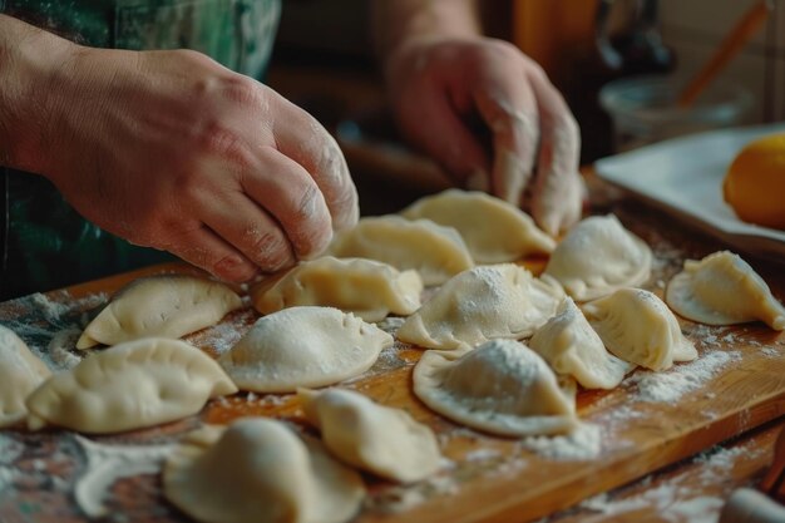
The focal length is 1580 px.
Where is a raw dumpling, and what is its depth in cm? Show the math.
Location: (129, 388)
Edge pixels: (29, 408), (222, 370)
Apparent size = sqrt((222 - 29)^2 + (408 - 370)^2) = 197 px
Actual size: about 8.3 cm
Depth = focal length * actual size / apparent size = 1580 * 8.3 / 197 = 66.6 cm
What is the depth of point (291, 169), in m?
0.726
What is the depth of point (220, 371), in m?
0.680
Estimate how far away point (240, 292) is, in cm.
79.3
